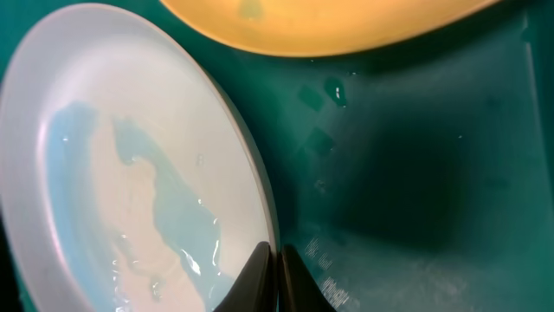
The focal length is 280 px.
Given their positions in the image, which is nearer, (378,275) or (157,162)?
(378,275)

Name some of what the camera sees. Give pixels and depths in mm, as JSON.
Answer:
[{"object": "light-blue plate", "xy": [130, 173], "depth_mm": 154}]

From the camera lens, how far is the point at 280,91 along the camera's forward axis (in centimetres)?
11.2

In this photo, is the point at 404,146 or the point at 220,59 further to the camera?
the point at 220,59

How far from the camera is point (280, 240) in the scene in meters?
0.119

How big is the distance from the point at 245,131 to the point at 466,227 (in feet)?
0.287

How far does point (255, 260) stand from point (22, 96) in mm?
185

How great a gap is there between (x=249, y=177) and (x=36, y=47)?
0.144 metres

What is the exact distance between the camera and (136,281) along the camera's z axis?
0.162 metres

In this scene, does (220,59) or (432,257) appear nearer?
(432,257)

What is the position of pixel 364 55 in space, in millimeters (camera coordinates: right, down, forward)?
(32, -35, 98)

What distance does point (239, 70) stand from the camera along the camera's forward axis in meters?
0.118

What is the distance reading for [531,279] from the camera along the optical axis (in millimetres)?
88

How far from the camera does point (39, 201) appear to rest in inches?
7.31

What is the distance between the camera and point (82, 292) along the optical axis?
0.580 ft

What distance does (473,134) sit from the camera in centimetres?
8.9

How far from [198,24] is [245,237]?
9.0 centimetres

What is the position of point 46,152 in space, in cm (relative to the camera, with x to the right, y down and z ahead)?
(-14.7, -0.2, 17.9)
